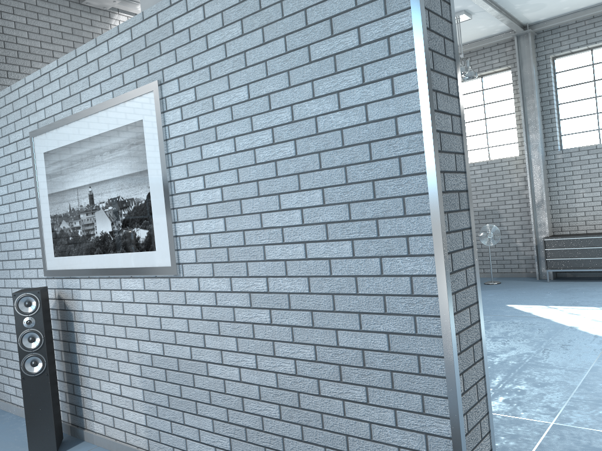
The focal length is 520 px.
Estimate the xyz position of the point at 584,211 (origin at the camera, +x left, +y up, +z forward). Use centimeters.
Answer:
(-437, 21, 804)

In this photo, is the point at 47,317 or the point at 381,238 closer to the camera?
the point at 381,238

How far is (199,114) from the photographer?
99.7 inches

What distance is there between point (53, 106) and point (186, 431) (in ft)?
7.31

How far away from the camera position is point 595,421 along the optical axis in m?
3.00

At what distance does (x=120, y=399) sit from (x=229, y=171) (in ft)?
5.52

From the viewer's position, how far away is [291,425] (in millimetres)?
2295

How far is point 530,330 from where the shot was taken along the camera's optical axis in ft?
17.0

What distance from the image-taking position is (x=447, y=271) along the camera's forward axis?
1802mm

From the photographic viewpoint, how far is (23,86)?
367 centimetres

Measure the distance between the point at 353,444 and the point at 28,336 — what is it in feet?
7.32

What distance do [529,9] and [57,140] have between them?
22.4 ft

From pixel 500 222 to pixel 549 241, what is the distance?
1.07 metres

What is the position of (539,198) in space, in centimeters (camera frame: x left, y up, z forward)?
(-376, 42, 823)

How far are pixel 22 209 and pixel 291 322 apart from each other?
2.60 meters

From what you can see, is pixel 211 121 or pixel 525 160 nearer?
pixel 211 121

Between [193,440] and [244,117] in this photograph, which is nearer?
[244,117]

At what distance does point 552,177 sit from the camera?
8285 millimetres

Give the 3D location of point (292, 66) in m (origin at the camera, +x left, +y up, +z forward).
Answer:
(0.04, 0.66, 2.15)

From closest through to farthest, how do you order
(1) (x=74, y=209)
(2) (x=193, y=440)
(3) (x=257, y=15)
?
(3) (x=257, y=15) < (2) (x=193, y=440) < (1) (x=74, y=209)

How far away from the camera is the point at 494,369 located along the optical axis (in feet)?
13.4

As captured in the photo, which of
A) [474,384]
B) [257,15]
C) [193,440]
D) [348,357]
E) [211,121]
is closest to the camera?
[474,384]

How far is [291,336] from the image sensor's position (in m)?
2.26
